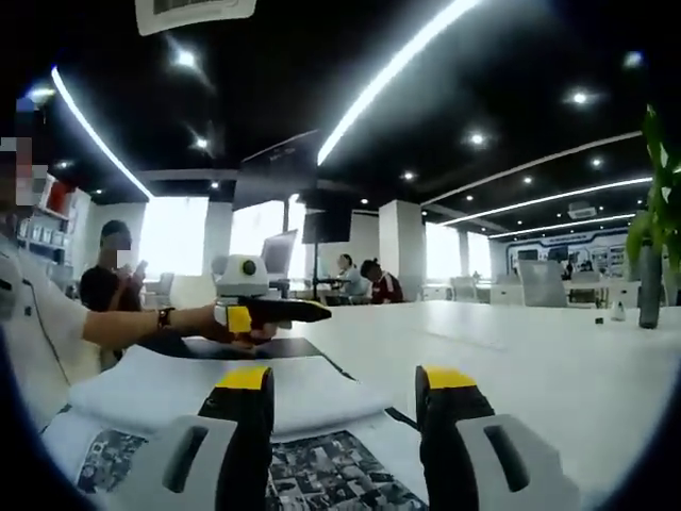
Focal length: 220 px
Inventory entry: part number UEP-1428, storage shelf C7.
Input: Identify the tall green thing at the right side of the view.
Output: It is a leafy green plant standing in a slender container on the table.
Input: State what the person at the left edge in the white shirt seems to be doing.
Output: They seem to be holding out a black, white and yellow handheld gripper device over the table.
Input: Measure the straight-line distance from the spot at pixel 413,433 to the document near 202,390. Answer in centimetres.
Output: around 20.0 centimeters
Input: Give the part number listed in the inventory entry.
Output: The part number listed is UEP-1428.
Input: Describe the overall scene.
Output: This is a wide-angle view of a bright, open office with a dark ceiling, strips of white lighting and large windows. Papers and a handheld device are at a white table in the foreground, with gripper jaws at the bottom edge. Several people are seated further back among desks and chairs.
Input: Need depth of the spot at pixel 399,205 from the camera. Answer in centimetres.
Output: around 452.5 centimeters
